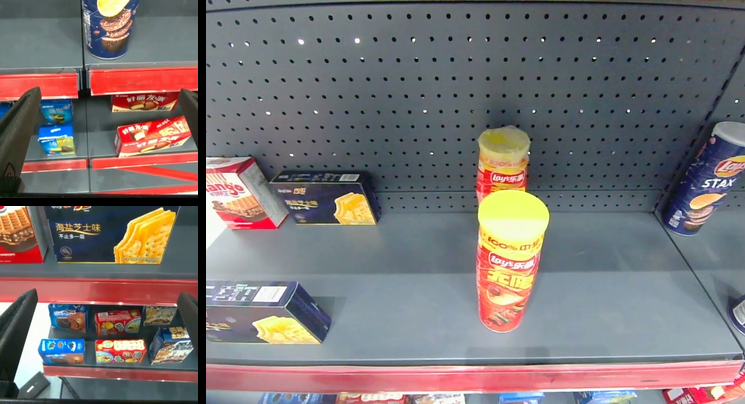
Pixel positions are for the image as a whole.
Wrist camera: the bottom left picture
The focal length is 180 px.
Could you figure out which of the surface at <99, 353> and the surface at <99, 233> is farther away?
The surface at <99, 353>, it's more distant.
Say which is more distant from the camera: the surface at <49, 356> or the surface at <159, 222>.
The surface at <49, 356> is further away.
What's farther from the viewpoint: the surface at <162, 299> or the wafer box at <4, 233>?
It's the surface at <162, 299>.
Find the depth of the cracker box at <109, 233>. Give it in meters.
Its depth is about 0.236m.
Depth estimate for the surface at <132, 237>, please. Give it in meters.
About 0.239m.
